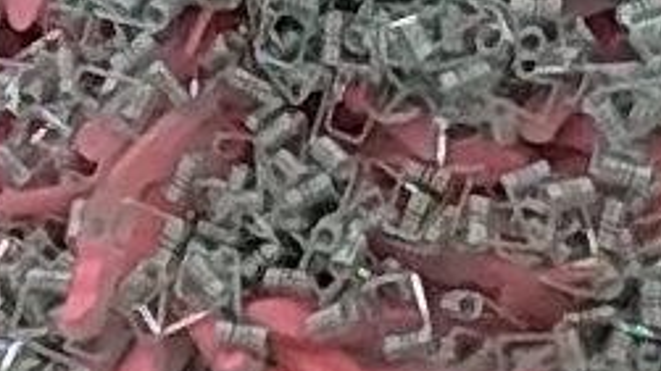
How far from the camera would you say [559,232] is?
0.376 m

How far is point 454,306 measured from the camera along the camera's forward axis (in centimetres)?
40.0

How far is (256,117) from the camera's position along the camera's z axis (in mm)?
417

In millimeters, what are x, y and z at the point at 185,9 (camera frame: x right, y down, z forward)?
(-40, -49, 410)

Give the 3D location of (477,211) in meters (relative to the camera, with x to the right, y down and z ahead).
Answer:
(0.038, 0.007, 0.384)

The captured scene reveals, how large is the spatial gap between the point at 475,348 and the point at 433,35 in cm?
8.5

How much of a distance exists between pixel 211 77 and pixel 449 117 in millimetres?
70

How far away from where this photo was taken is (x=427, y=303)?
0.400 m

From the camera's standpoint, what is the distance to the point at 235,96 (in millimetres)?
418

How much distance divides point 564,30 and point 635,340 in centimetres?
8.5

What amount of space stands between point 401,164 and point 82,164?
0.297 feet

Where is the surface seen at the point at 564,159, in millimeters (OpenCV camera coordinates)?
(61, -7, 384)

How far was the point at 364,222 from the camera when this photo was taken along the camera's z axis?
15.78 inches

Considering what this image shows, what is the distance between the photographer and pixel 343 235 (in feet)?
1.314

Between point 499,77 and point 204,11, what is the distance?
0.086m

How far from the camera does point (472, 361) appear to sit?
1.308ft

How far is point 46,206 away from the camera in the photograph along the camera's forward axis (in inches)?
16.60

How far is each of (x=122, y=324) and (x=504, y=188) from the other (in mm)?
110
